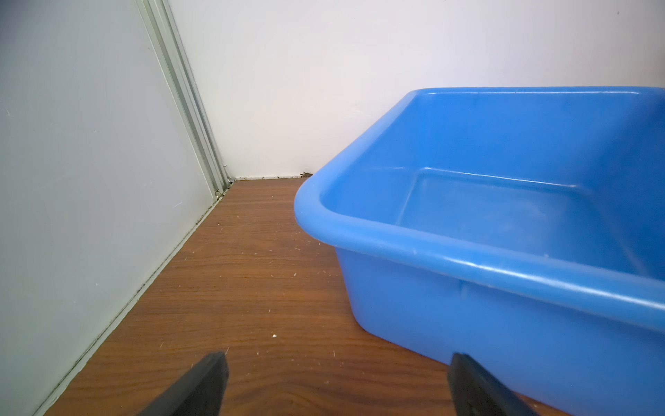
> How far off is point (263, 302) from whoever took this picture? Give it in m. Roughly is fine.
0.24 m
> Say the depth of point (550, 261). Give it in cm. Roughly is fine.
8 cm
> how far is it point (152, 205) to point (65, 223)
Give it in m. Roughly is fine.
0.11 m
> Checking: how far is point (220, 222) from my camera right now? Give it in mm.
366 mm
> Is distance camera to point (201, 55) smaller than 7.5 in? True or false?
false
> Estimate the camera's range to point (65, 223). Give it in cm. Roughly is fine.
25 cm
